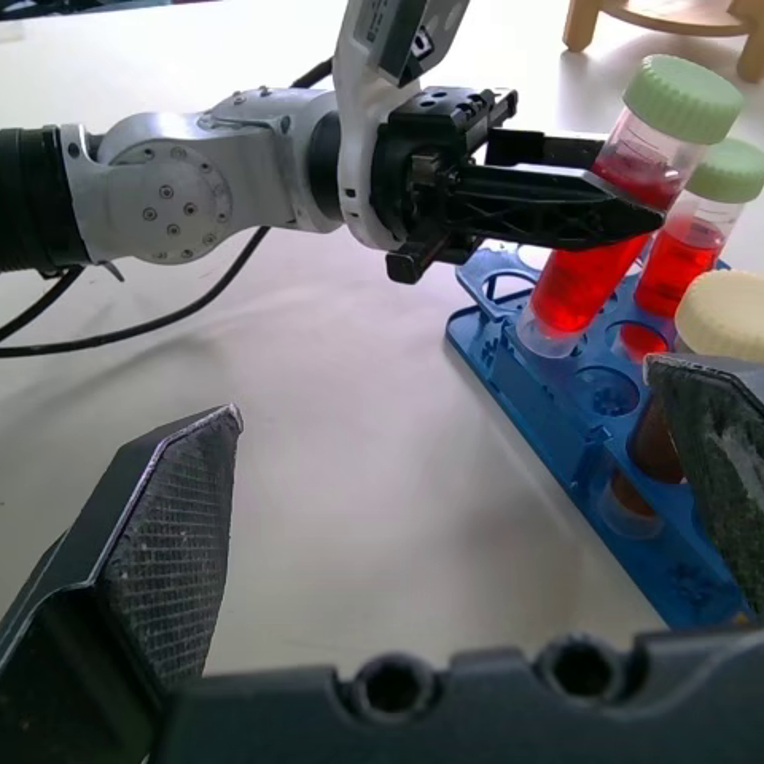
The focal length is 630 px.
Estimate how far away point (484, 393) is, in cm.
31.6
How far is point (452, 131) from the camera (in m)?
0.217
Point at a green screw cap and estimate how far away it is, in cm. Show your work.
Pixel: (691, 104)
Endpoints: (636, 77), (731, 124)
Size in pixels = √((731 - 636)² + (124 - 77)²) = 106 px
True size ≈ 3.2 cm
Distance = focal length × true size / size in pixels = 630 × 3.2 / 106 = 19.0 cm
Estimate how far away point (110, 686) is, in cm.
6.4
